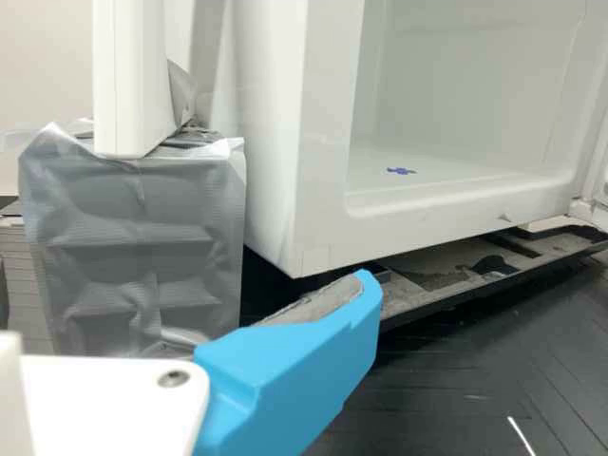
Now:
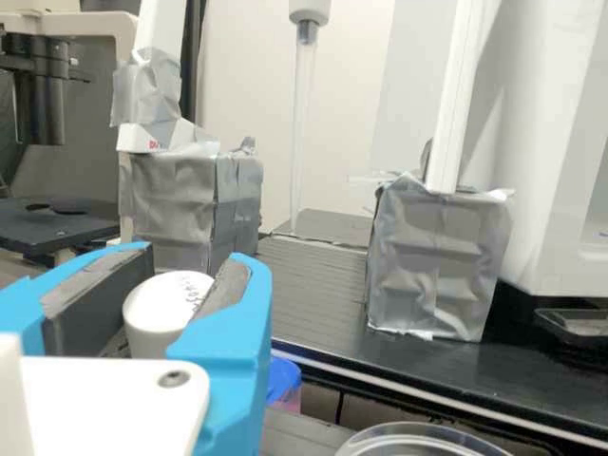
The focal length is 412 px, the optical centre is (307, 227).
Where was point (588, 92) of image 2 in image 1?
out of view
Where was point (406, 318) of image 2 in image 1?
[122, 350]
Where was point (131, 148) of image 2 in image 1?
out of view
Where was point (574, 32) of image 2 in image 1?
out of view
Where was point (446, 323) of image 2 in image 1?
[185, 343]
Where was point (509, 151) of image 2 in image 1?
[247, 76]
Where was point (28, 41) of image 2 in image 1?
out of view
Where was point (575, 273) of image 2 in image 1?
[344, 237]
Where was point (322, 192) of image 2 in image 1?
hidden
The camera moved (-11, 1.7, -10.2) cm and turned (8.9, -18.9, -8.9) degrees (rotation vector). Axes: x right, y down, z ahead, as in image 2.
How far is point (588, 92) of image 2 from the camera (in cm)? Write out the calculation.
In image 1: out of view, so can't triangulate
Estimated depth ~ 28.7 cm
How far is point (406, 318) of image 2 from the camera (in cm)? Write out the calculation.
In image 1: (122, 350)
Lens distortion: small
With the camera's turn undone = (122, 350) rotated by (-8.9, 18.9, 8.9) degrees = (243, 389)
Disparity in x = 243 - 406 = -163 px
Pixels from centre = 243 - 307 = -64 px
Depth = (focal length * move right - pixels from centre * move ahead) / disparity = (412 * (-11) - (-64) * (-10.2)) / (-163) = (-4532 - 652.8) / (-163) = -5184.8 / (-163) = 31.8 cm
